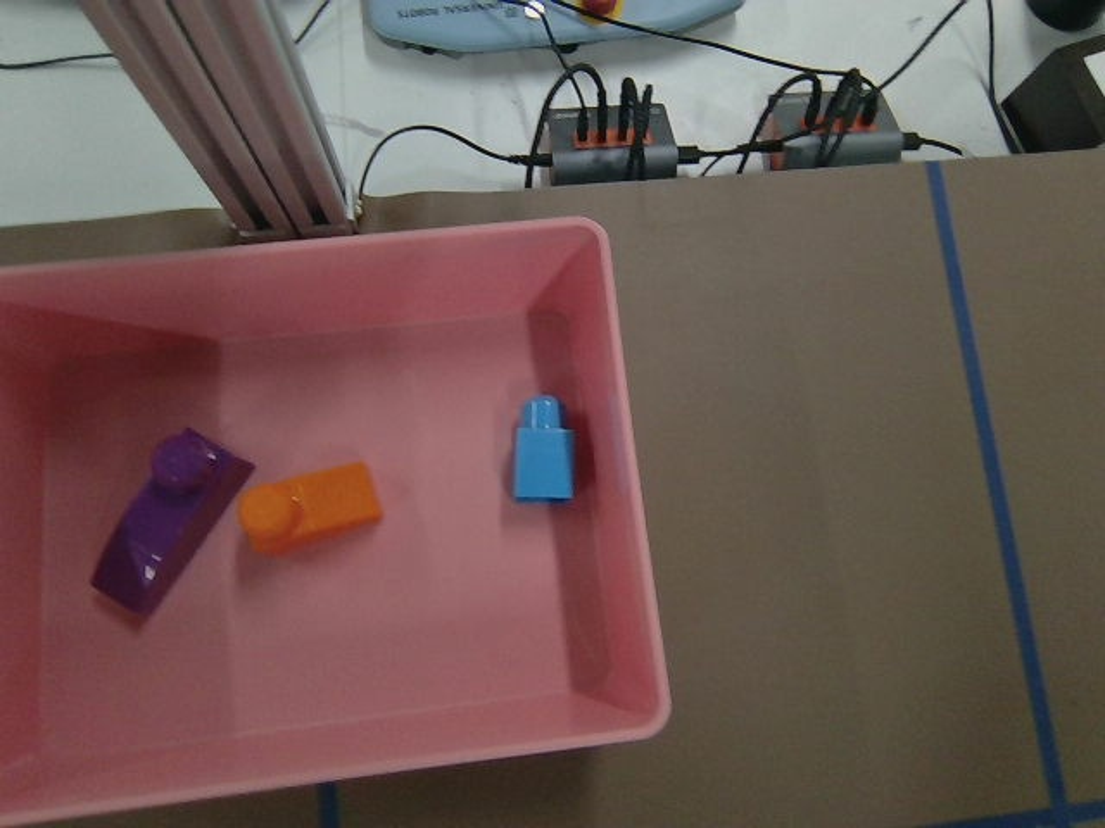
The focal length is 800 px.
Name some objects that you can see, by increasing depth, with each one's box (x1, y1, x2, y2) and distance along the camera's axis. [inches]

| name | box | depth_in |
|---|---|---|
| orange toy block | [238, 462, 382, 554] | 15.6 |
| purple toy block | [92, 430, 254, 616] | 15.6 |
| blue toy block | [513, 395, 575, 502] | 16.9 |
| pink plastic bin | [0, 219, 670, 825] | 17.4 |
| black box | [1003, 34, 1105, 152] | 23.7 |

